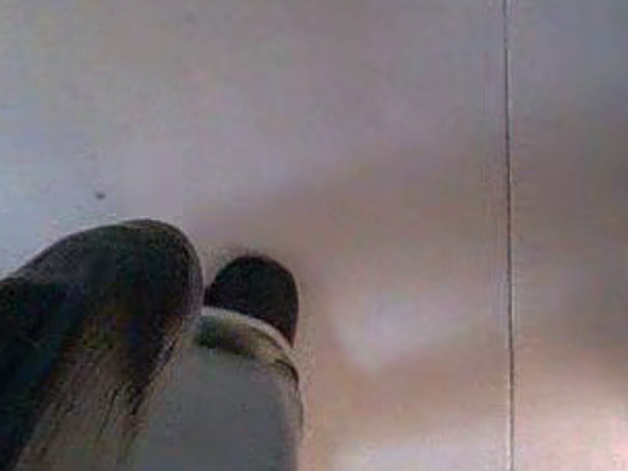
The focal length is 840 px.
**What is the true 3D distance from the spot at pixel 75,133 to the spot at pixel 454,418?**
35.5 centimeters.

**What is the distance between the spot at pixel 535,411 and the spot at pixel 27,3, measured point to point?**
48.8 centimeters.

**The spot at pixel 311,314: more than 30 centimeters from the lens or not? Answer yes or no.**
Yes.

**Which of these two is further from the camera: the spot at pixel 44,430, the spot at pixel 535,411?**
The spot at pixel 535,411.

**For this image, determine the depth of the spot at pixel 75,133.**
63.9 centimeters.

